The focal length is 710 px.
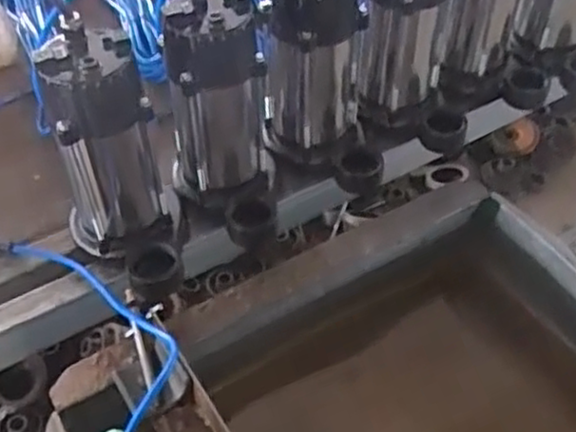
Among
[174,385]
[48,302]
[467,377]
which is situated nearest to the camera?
[174,385]

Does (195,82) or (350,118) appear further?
(350,118)

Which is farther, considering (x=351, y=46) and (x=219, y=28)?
(x=351, y=46)

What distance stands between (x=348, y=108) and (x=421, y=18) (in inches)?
4.87

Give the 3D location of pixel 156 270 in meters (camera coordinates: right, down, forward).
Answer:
(-0.131, 0.054, 0.696)

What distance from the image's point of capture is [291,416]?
0.793 m

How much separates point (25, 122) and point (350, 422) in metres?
0.536

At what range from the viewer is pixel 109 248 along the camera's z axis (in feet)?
2.363

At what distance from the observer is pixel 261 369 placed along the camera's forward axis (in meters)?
0.793

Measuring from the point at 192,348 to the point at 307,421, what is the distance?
0.173m

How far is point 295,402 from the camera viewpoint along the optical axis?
2.610 ft

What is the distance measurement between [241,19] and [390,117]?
261 millimetres

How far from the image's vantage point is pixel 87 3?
1065 millimetres

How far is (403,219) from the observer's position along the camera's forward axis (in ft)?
2.645

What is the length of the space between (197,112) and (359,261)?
0.806ft

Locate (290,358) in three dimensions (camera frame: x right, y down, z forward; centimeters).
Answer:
(0.3, 16.3, 80.2)

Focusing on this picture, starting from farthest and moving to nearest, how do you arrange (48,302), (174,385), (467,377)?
(467,377) > (48,302) > (174,385)

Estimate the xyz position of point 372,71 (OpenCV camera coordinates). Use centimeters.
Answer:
(9.6, -16.6, 82.5)

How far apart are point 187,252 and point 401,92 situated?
1.033 ft

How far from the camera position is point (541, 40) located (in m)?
0.929

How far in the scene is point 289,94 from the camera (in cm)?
77.4

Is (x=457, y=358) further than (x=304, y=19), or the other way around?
(x=457, y=358)

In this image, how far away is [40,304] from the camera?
2.321 ft
